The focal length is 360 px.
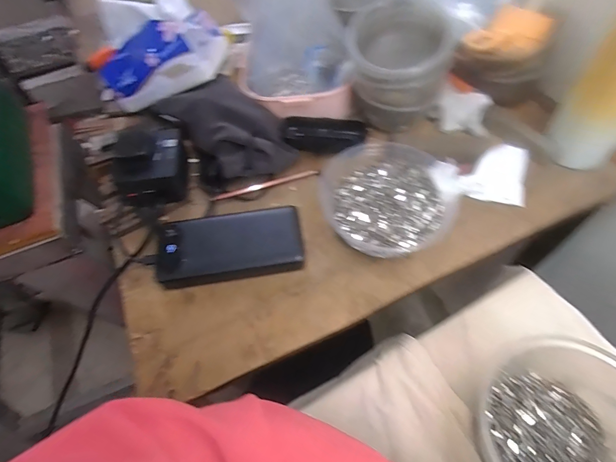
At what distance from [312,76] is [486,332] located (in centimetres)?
37.3

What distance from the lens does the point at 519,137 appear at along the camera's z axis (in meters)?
0.439

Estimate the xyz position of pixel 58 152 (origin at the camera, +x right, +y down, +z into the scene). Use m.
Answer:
(-0.400, -0.126, 0.578)

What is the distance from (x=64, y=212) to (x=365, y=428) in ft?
1.597

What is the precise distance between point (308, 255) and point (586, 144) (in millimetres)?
344

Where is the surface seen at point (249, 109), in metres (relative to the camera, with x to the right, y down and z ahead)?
(-0.071, -0.146, 0.436)

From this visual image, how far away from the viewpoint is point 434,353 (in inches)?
14.36

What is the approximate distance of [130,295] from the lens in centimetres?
38.4

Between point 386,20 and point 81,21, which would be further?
point 81,21

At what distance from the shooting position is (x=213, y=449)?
194 millimetres

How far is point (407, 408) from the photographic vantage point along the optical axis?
1.101ft

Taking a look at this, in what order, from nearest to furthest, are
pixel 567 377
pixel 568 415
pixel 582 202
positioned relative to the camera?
pixel 568 415 < pixel 567 377 < pixel 582 202

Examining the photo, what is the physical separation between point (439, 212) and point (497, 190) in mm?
98

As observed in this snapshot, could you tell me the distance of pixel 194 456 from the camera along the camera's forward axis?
7.38 inches

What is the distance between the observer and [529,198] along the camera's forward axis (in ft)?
1.374

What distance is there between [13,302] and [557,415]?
1347 millimetres

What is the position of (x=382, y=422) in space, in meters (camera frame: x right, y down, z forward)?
(0.068, 0.174, 0.324)

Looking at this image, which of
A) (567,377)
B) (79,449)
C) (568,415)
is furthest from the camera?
(567,377)

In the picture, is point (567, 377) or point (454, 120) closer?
point (567, 377)

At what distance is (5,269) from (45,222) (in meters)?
0.089

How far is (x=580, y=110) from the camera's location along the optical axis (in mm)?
394

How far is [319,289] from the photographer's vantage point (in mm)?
376

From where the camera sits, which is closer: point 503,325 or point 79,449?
point 79,449
